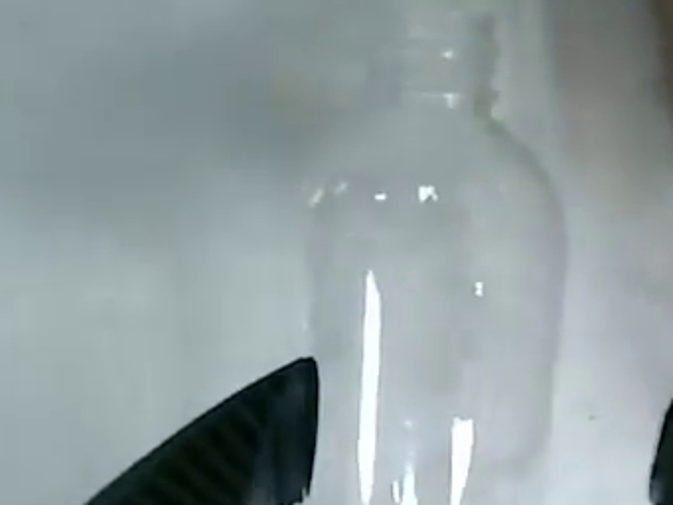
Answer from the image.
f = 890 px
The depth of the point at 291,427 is 4.9 in.
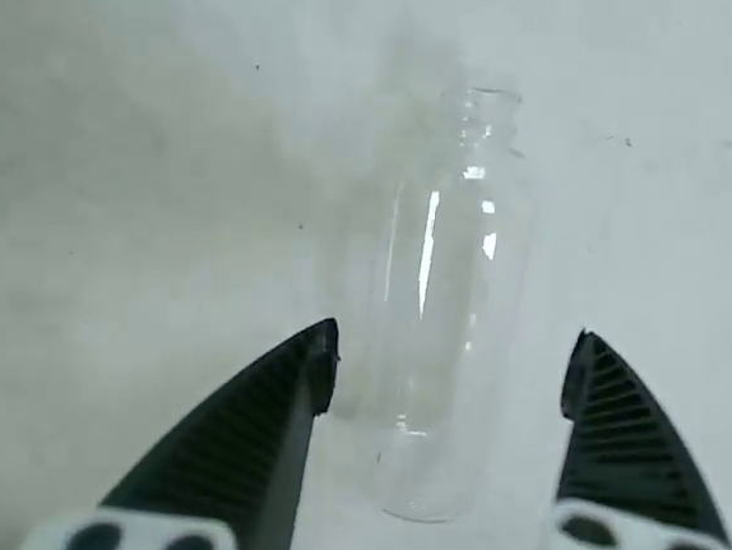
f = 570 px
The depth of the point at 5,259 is 6.6 in.
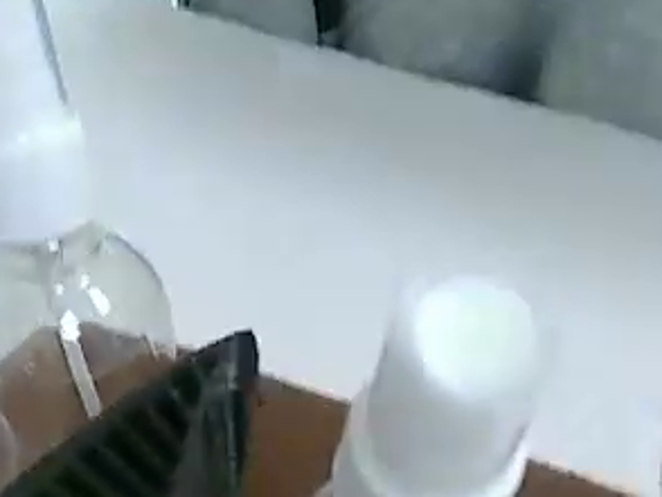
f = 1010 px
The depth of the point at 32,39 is 6.8 in.
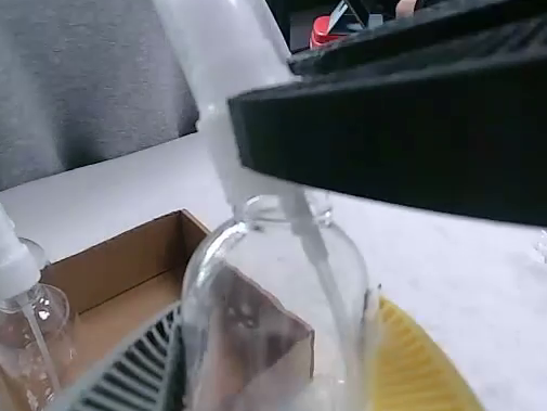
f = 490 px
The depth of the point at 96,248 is 14.3 in.
